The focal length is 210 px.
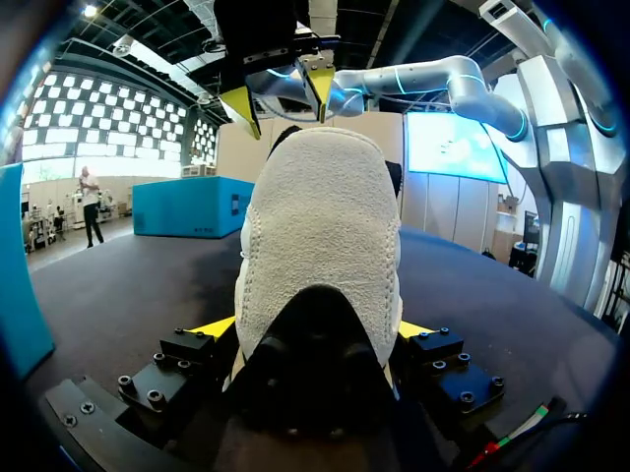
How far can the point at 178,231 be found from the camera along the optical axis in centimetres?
42.7

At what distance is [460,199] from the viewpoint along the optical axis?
2.044 m

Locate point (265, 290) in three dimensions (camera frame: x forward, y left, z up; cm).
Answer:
(7.7, 1.8, -1.9)

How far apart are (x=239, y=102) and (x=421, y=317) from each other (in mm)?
239

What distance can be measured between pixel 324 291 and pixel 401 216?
7.605ft

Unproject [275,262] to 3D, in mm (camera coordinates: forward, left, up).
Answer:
(79, 15, -8)

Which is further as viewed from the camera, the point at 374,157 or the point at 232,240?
the point at 232,240

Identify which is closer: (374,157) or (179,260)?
(374,157)

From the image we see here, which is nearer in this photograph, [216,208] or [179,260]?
[179,260]

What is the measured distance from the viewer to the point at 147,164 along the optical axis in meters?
4.063

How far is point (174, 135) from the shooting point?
4.800 metres

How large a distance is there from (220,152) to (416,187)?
2.488 meters

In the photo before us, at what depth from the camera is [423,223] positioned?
211.9cm

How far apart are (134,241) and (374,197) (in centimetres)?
53.6

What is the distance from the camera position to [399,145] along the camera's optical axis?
194.9cm

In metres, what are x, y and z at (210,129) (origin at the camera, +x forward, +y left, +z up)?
(5.874, 3.597, 3.908)

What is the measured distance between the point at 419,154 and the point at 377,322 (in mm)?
2125

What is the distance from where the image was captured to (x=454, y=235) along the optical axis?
2.151 meters

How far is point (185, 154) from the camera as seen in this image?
17.116 ft

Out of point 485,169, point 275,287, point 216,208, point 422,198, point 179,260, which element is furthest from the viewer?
point 422,198

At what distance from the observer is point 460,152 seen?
1.454 m

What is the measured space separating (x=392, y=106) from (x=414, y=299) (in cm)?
578.2

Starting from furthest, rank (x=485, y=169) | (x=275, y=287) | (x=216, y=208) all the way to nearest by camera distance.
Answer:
1. (x=485, y=169)
2. (x=216, y=208)
3. (x=275, y=287)
